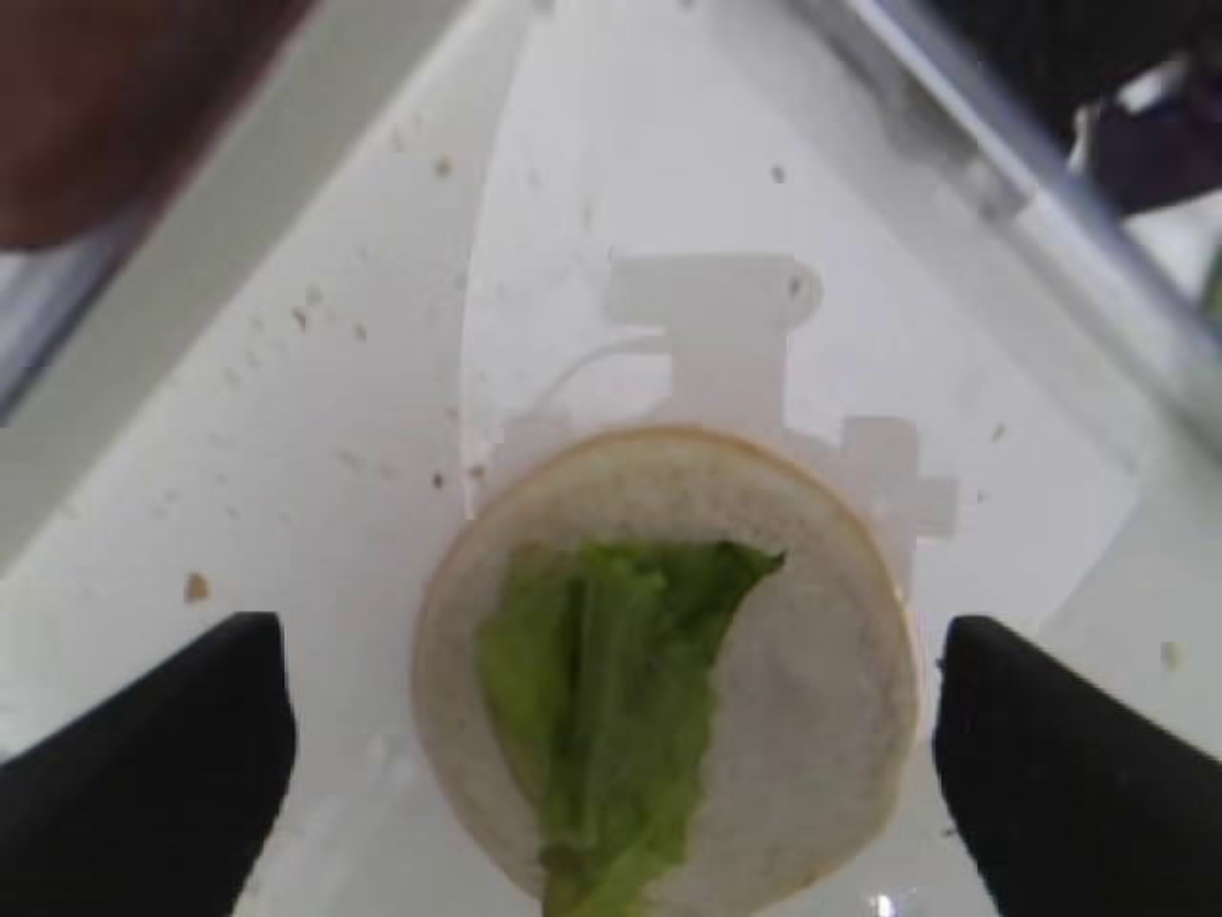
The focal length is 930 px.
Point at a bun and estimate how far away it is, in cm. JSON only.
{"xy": [821, 669], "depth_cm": 17.3}
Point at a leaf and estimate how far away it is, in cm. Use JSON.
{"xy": [608, 713], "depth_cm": 15.4}
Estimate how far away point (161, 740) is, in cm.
8.9
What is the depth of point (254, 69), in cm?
15.8
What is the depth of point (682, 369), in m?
0.177
